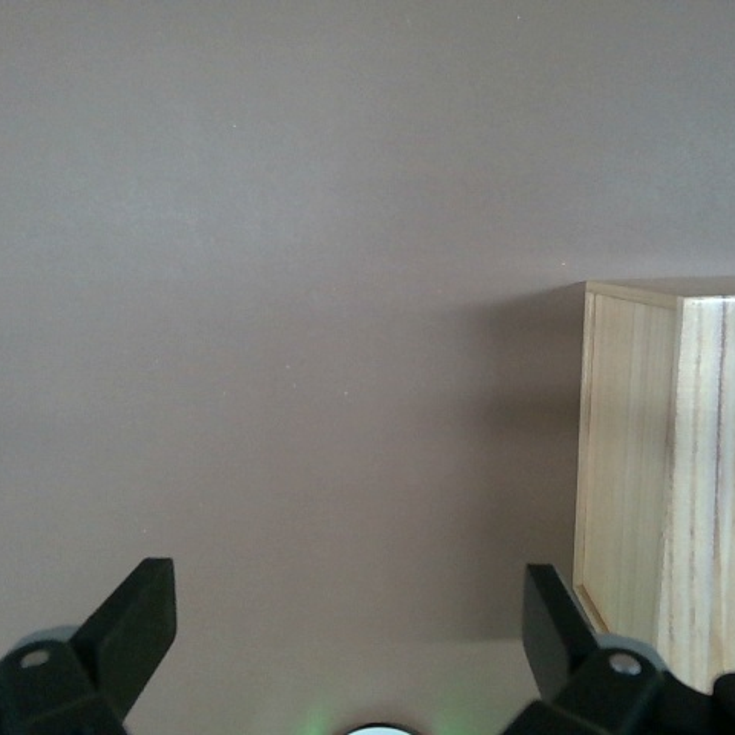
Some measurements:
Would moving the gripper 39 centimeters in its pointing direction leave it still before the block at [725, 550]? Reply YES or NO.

NO.

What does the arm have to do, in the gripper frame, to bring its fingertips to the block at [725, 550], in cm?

25.7 to the right, 9.0 down and 26.1 forward

